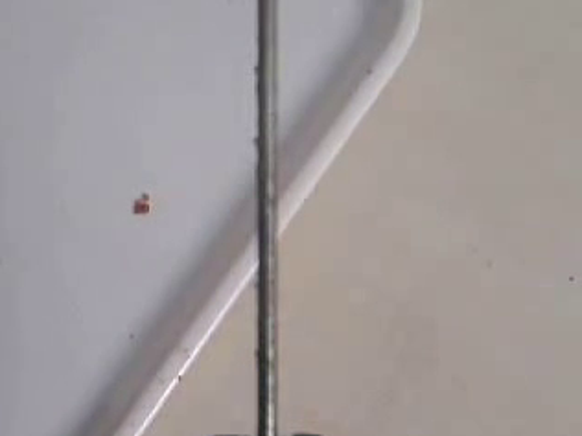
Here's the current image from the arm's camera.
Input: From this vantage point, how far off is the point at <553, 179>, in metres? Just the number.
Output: 0.272
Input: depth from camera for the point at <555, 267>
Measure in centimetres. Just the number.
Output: 26.5
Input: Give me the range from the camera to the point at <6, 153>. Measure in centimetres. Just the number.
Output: 29.6
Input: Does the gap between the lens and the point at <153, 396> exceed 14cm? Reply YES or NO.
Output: YES.
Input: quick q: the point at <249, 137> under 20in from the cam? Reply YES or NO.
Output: YES.
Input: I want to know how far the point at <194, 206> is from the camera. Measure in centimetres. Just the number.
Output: 28.3
